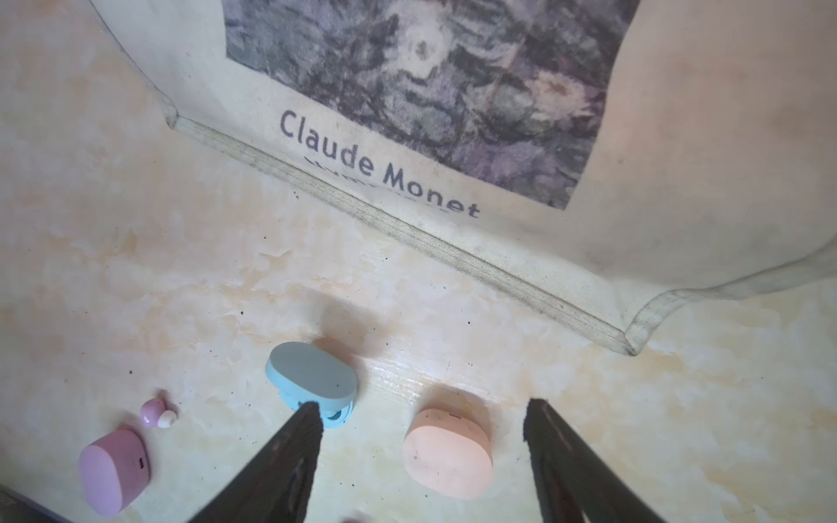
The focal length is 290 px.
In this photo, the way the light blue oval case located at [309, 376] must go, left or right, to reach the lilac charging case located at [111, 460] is left.
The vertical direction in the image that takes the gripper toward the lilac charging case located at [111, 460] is down.
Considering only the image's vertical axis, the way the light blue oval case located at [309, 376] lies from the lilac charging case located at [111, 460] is up.
